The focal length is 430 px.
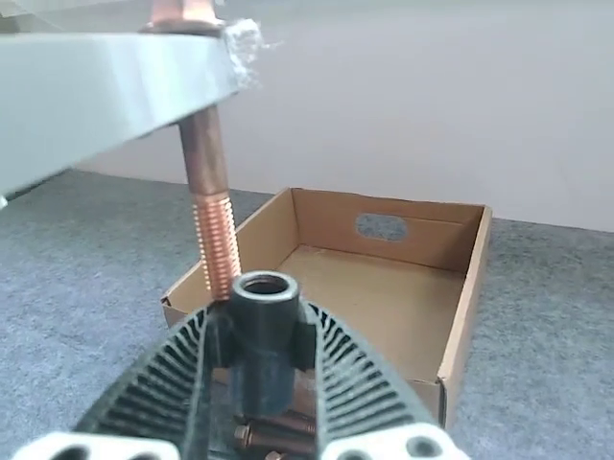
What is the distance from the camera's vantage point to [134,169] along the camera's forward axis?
0.658 m

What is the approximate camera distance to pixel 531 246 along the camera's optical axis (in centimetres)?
40.6

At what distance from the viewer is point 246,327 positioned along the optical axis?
4.20 inches

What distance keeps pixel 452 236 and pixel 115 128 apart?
338 millimetres

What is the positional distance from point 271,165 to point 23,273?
0.309 m

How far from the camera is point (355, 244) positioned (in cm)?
43.1

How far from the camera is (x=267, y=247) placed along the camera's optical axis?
15.52 inches

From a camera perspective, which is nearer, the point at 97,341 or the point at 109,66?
the point at 109,66

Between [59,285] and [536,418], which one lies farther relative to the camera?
[59,285]

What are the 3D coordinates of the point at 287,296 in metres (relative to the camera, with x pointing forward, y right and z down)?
(0.106, -0.007, 0.016)

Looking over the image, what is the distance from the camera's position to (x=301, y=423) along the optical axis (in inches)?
10.44

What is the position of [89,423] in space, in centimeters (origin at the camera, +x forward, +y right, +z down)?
(7.6, -4.0, 3.4)

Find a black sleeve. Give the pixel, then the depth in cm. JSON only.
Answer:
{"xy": [264, 331], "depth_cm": 10.6}

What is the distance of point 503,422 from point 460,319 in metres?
0.083

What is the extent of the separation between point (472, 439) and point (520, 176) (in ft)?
0.866

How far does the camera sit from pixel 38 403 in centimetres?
32.1

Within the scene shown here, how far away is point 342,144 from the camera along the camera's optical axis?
1.595 feet

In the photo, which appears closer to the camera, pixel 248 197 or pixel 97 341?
pixel 97 341
